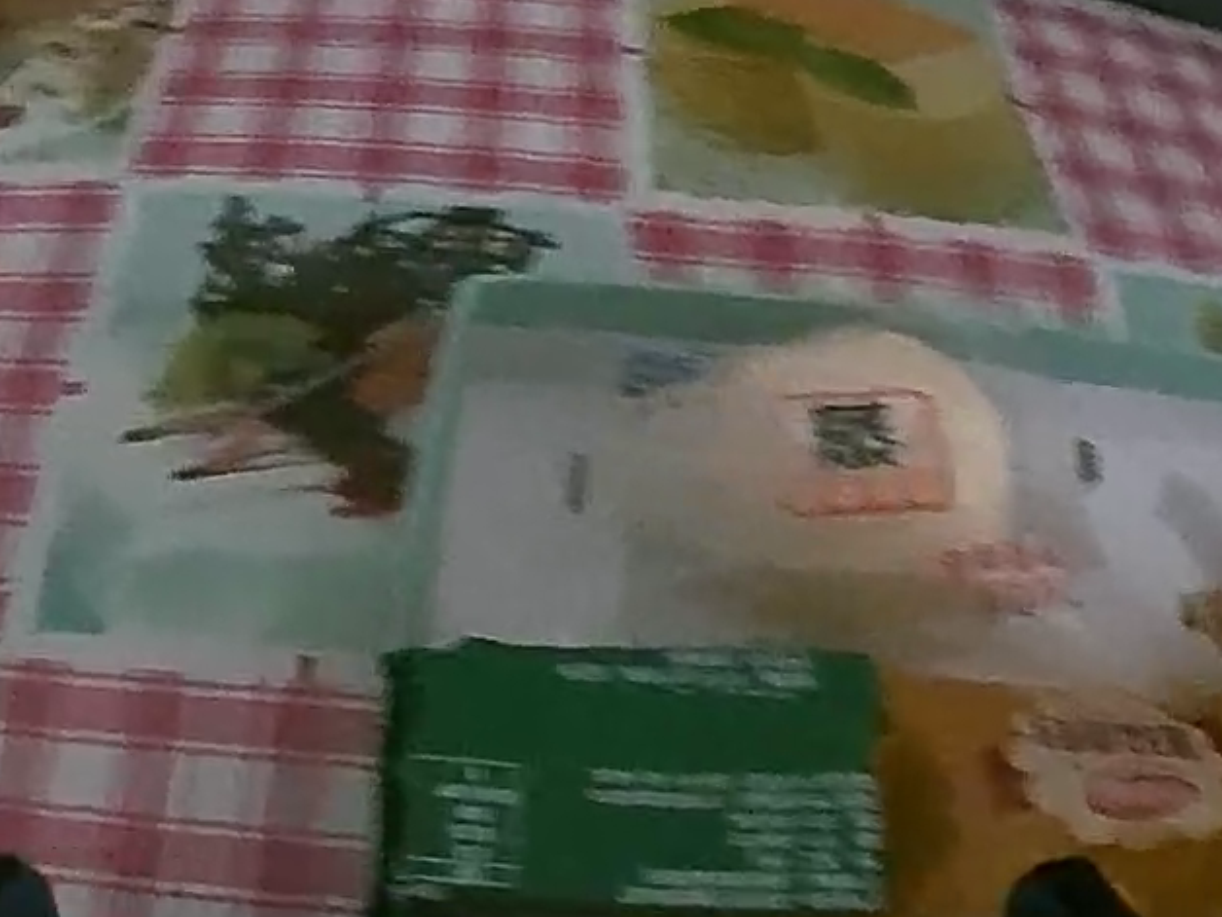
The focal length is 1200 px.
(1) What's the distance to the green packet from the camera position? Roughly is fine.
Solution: 16 centimeters
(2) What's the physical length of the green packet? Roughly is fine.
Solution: 7 centimeters
